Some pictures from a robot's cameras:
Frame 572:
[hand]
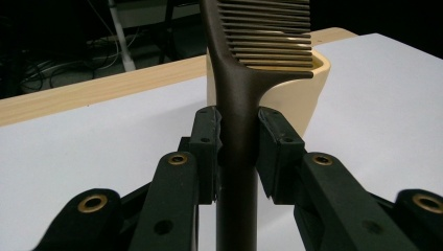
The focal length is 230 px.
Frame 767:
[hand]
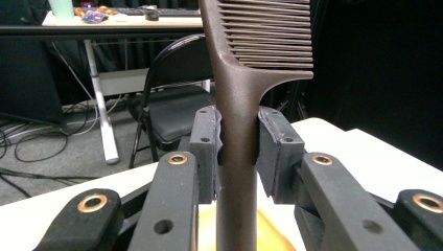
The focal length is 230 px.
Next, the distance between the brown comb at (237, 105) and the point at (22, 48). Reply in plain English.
The vector from the brown comb at (237, 105) to the point at (22, 48) has a length of 1476 millimeters.
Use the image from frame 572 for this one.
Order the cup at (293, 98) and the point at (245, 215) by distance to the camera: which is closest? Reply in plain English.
The cup at (293, 98) and the point at (245, 215) differ in depth, and the closer of them is the point at (245, 215).
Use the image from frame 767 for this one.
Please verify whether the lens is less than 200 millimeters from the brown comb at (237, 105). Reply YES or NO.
YES
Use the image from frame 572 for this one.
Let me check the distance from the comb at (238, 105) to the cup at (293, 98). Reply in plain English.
The direct distance between the comb at (238, 105) and the cup at (293, 98) works out to 87 millimeters.
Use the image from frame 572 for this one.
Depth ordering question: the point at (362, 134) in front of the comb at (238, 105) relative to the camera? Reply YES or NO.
NO
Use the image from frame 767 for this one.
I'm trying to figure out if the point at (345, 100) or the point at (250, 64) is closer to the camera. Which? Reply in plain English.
Of the point at (345, 100) and the point at (250, 64), the one in front from the camera's view is the point at (250, 64).
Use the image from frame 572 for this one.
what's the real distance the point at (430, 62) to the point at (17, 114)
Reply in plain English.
The vector from the point at (430, 62) to the point at (17, 114) has a length of 688 millimeters.
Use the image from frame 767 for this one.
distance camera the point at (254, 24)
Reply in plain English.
By my estimate, the point at (254, 24) is 103 millimeters from the camera.
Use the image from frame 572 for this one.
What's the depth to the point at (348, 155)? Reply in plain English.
The camera is separated from the point at (348, 155) by 255 millimeters.
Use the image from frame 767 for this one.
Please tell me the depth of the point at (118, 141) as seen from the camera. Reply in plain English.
From where the picture was taken, the point at (118, 141) is about 1479 millimeters away.
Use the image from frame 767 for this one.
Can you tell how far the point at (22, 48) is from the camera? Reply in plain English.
The point at (22, 48) appears at a camera distance of 1120 millimeters.
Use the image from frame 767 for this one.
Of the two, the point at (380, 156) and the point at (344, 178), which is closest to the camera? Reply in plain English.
Comparing the point at (380, 156) with the point at (344, 178), the nearer to the camera is the point at (344, 178).
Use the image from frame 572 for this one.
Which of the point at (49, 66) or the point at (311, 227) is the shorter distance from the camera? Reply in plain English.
The point at (49, 66) and the point at (311, 227) differ in depth, and the closer of them is the point at (311, 227).
